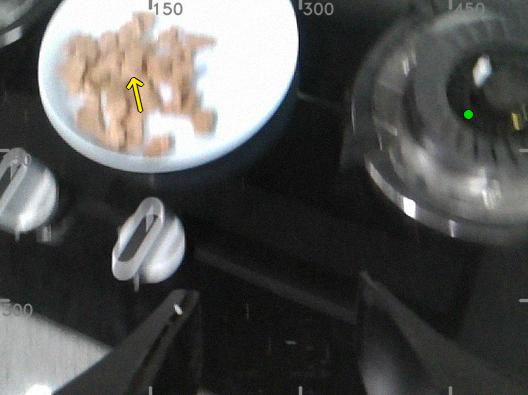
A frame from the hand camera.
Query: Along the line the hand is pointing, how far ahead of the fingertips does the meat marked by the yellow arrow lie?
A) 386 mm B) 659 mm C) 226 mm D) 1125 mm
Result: C)
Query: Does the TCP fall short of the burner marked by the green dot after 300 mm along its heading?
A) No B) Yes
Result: A)
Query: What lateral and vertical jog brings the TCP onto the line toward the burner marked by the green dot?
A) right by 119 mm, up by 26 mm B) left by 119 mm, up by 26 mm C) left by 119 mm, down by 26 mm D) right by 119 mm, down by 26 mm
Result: A)
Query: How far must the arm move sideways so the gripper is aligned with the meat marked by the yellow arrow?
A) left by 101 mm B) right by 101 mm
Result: A)
